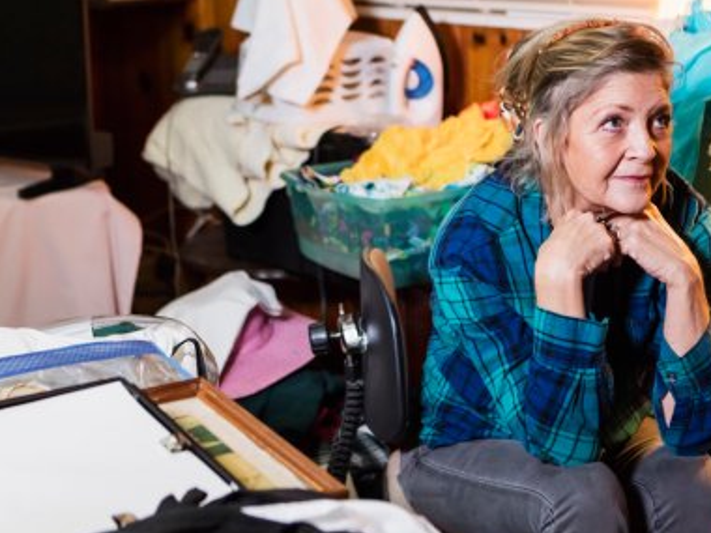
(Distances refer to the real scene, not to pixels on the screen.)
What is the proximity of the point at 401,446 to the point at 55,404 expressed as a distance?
0.60 m

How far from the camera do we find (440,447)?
84.5 inches

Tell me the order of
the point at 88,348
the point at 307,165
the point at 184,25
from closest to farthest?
the point at 88,348
the point at 307,165
the point at 184,25

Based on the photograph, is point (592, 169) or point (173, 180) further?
point (173, 180)

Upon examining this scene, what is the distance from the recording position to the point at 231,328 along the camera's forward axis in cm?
276

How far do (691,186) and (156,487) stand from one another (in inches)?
43.3

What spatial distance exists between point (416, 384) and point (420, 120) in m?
1.21

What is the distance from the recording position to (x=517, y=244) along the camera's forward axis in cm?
210

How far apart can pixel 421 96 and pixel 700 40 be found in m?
1.03

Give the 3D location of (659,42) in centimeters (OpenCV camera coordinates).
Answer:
(41, -30, 205)

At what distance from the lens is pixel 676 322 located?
2.03 meters

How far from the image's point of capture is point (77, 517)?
1525 millimetres

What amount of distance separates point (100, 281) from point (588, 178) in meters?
1.62

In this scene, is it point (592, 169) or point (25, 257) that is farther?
point (25, 257)

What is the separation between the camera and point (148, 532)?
1.42 m

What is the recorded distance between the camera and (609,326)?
2.12 meters

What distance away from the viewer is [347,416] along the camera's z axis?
229 cm

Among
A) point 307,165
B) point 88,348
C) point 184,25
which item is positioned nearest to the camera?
point 88,348

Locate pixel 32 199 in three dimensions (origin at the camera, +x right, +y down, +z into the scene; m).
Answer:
(-0.70, -0.15, 3.35)

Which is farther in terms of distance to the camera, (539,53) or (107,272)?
(107,272)

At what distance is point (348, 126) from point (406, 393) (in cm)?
136

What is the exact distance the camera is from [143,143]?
14.0 ft

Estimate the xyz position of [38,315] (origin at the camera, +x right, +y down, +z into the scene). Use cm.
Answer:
(-69, 11, 338)
